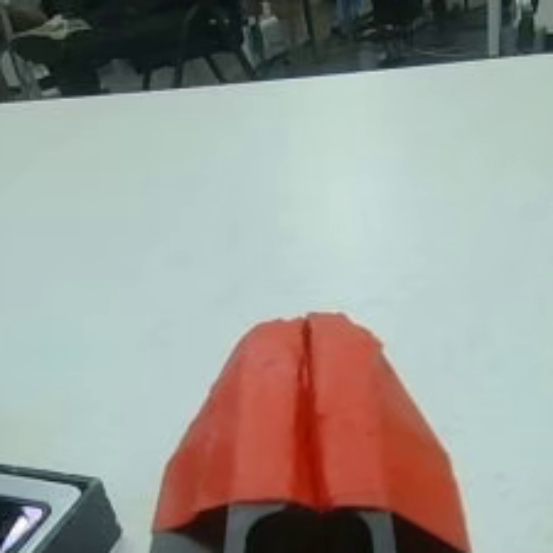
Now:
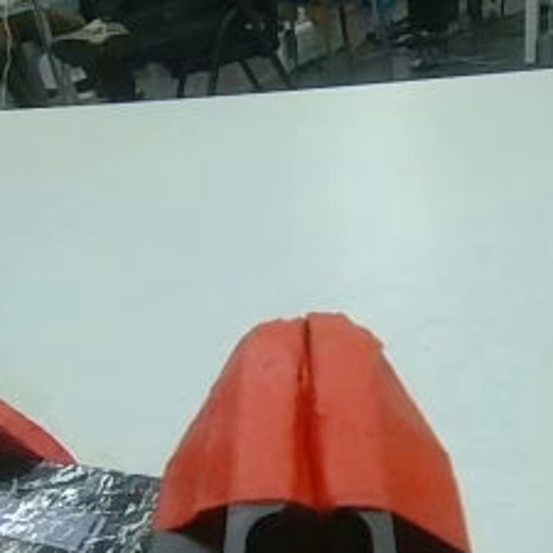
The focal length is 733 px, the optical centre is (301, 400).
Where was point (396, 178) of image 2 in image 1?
[361, 169]
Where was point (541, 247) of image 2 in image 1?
[504, 234]
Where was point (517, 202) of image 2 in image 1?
[480, 191]
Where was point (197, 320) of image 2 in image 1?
[162, 314]
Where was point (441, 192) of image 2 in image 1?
[405, 183]
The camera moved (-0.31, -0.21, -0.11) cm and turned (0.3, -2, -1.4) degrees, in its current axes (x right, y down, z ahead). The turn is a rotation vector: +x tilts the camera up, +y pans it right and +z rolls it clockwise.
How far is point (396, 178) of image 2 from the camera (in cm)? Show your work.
Same point in image 1: (361, 169)
Lens distortion: small
Without the rotation = (361, 169) rotated by (-0.3, 2, 1.4) degrees = (392, 174)
Shift in x = 392 - 396 = -4 px, too small to triangulate
Estimated depth ≈ 44.9 cm
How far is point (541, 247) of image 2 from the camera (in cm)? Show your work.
Same point in image 1: (504, 234)
Lens distortion: small
Without the rotation = (504, 234) rotated by (-0.3, 2, 1.4) degrees = (536, 242)
Shift in x = 536 - 541 = -5 px, too small to triangulate
Estimated depth ≈ 33.2 cm
